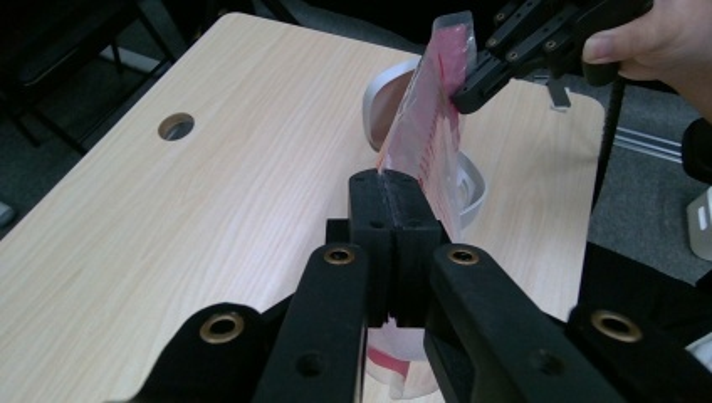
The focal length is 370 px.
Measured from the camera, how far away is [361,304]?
0.206 ft

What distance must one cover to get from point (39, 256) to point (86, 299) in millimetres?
89

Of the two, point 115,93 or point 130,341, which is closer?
point 130,341

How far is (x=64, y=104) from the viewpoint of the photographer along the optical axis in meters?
1.451

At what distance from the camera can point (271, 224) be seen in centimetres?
40.8

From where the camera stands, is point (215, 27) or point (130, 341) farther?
point (215, 27)

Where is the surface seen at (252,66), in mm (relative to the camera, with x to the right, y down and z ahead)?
(-154, -202, 542)

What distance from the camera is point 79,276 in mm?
388

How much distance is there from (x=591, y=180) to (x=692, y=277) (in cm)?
85.4

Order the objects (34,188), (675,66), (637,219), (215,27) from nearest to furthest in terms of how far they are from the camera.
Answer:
(675,66)
(215,27)
(637,219)
(34,188)

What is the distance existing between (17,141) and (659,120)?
7.533 feet

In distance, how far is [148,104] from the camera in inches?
20.23

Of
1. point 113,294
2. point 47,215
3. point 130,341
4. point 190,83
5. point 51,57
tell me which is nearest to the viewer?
point 130,341

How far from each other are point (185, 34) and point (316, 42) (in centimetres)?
110.0

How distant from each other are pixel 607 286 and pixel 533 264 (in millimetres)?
139

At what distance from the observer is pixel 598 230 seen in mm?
1041

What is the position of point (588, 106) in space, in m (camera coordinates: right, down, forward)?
(0.304, -0.124, 0.472)

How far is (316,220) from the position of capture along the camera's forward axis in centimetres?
40.8

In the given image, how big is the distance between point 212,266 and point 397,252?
1.134 ft

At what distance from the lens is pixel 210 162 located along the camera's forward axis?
1.498 feet

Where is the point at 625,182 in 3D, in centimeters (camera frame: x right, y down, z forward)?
(83.3, -6.1, 111.7)

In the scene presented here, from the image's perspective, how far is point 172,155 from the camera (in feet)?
1.526

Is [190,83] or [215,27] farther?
[215,27]
